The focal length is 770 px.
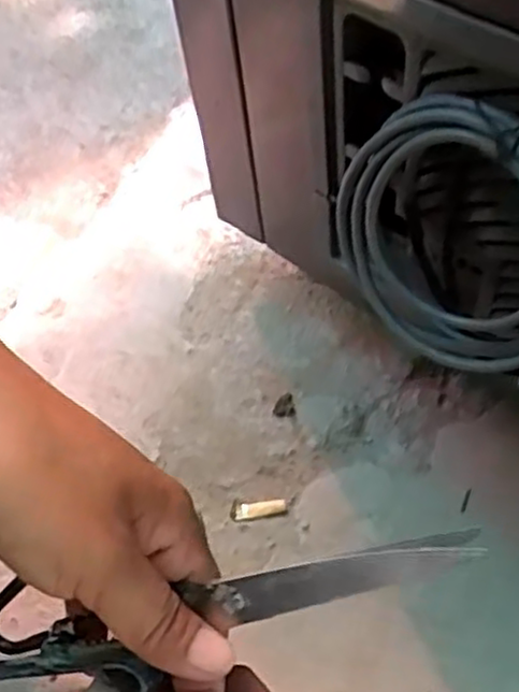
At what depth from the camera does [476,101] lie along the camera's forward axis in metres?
0.367

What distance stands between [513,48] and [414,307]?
14.6 centimetres

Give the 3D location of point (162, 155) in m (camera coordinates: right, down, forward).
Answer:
(-0.095, -0.187, 0.786)

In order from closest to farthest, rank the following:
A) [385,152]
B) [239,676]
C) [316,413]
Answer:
[239,676] < [385,152] < [316,413]

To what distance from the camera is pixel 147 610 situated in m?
0.232

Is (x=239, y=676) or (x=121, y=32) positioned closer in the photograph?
(x=239, y=676)

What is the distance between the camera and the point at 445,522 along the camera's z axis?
53.3cm

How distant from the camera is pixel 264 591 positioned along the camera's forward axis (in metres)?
0.247

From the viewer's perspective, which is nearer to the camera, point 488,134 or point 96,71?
point 488,134

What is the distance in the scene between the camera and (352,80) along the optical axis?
1.407ft

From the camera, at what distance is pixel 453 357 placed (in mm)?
431

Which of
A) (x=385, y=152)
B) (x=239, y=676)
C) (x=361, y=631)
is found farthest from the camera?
(x=361, y=631)

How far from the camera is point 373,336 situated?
2.111ft

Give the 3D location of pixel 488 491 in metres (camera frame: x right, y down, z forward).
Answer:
(0.164, 0.104, 0.540)

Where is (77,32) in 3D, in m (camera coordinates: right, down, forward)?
(-0.205, -0.353, 0.919)

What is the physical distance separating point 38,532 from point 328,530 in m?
0.346

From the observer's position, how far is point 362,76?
42.2 centimetres

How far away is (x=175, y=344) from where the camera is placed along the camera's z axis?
64.6cm

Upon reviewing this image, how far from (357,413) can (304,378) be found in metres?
0.052

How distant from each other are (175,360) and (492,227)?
298 millimetres

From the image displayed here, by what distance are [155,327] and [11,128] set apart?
318 millimetres

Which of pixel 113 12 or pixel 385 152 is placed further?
pixel 113 12

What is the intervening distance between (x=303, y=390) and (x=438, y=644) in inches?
8.61
